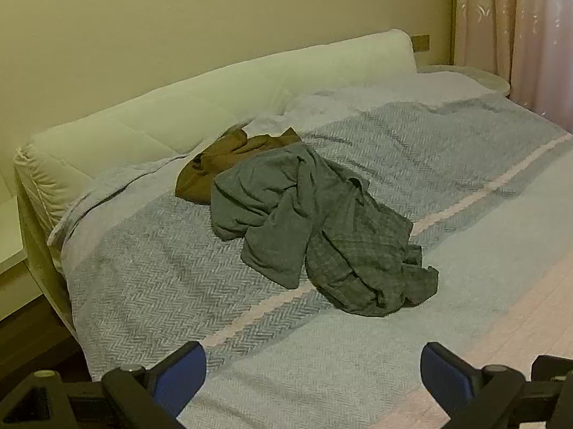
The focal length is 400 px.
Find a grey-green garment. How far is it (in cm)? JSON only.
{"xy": [298, 208], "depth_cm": 69.1}
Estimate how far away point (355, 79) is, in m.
1.363
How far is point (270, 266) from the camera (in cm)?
66.1
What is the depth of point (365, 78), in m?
1.394
